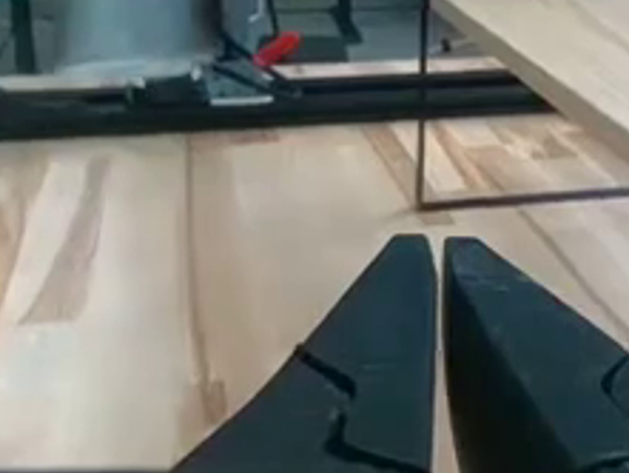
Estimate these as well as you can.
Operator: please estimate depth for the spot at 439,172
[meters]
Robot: 0.655 m or so.
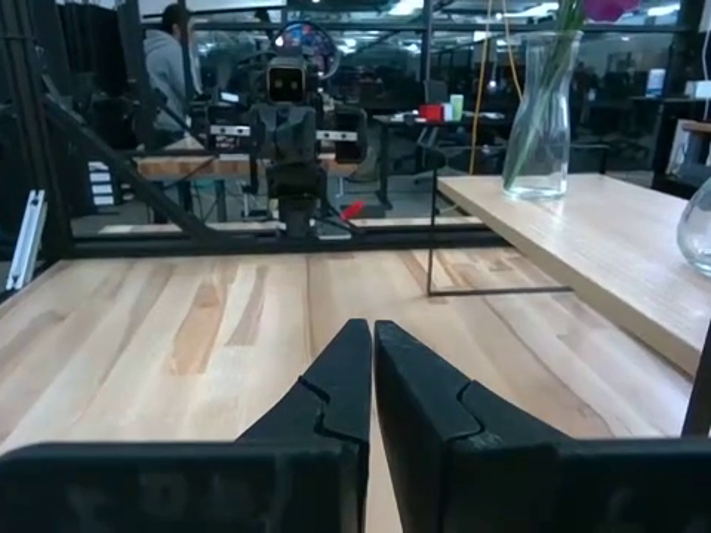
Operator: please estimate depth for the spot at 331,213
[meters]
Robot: 0.763 m or so.
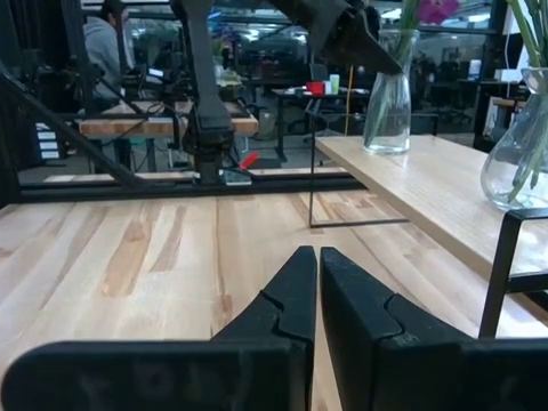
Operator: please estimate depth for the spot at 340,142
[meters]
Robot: 0.520 m or so.
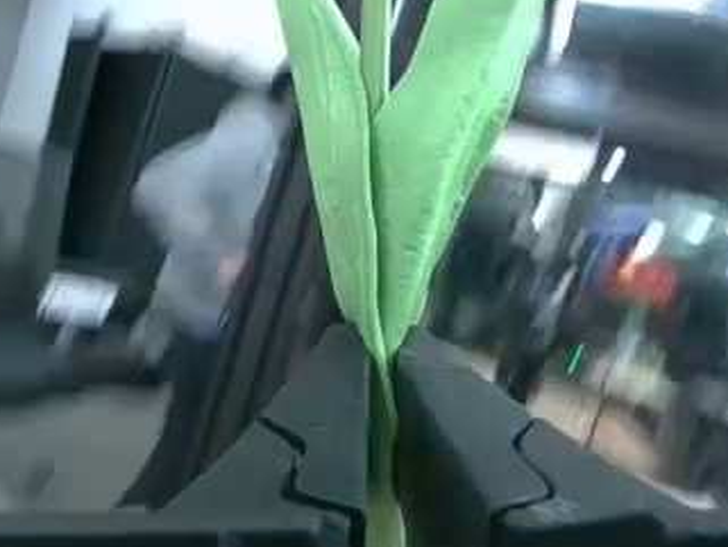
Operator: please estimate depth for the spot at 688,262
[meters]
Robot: 3.448 m or so.
